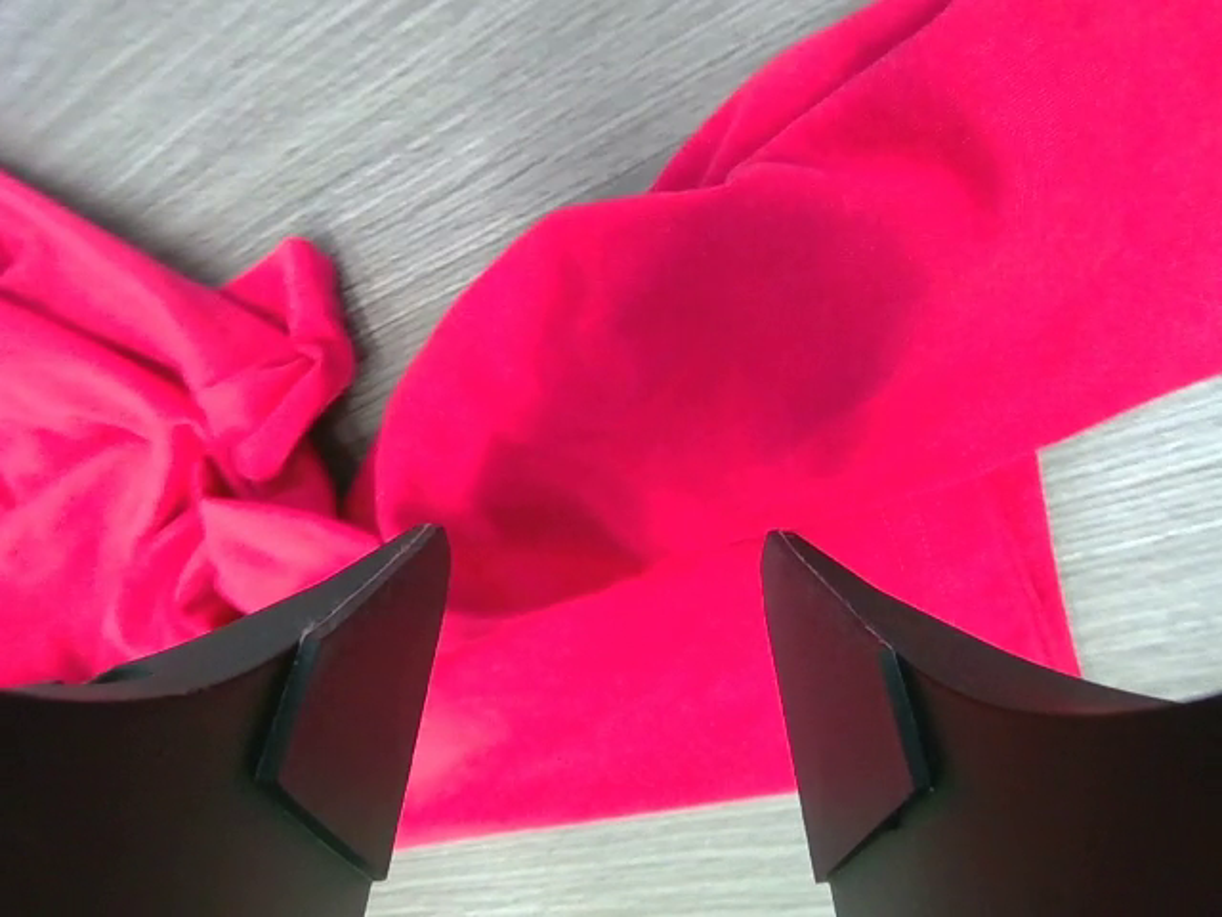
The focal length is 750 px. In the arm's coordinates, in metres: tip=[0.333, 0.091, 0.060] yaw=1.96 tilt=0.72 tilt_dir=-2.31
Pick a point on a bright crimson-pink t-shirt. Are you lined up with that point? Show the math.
Bright crimson-pink t-shirt: pixel (764, 344)
Going straight down, the gripper lands at: (649, 503)
Error right in the image: about 0.025 m
Error up in the image: about 0.038 m
Image right, in the arm's axes = (cos(yaw), sin(yaw)) = (cos(1.96), sin(1.96)) = (-0.379, 0.925)
Image up, in the arm's axes = (-sin(yaw), cos(yaw)) = (-0.925, -0.379)
Move = error right * image right + error up * image up = 0.025 * (-0.379, 0.925) + 0.038 * (-0.925, -0.379) = (-0.045, 0.009) m
New position = tip + move = (0.333, 0.091) + (-0.045, 0.009) = (0.288, 0.100) m
Distance to move = sqrt((-0.045)^2 + 0.009^2) = 0.046 m
Lined up (within 0.02 m)? 0.046 >= 0.02, so no
